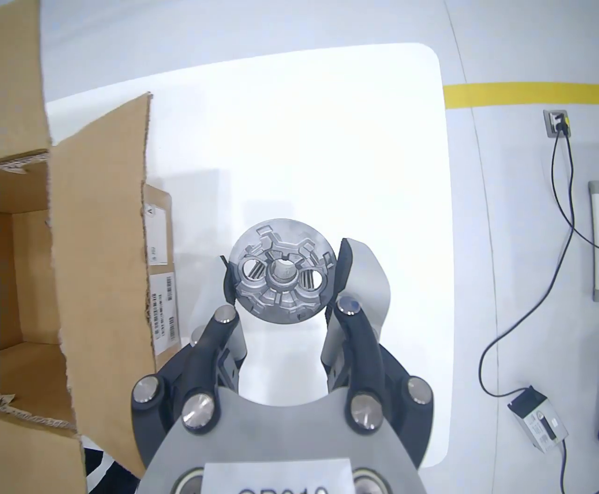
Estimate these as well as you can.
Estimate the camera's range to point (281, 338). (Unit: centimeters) 31.3 cm, roughly.
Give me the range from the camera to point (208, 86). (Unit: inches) Looks like 12.4 in.
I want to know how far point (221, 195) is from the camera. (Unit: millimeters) Roughly 315 mm from the viewpoint.
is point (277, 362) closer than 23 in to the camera Yep
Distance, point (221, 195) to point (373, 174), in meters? It comes to 0.210 m.
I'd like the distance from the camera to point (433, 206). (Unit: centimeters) Somewhere near 29.3 cm.
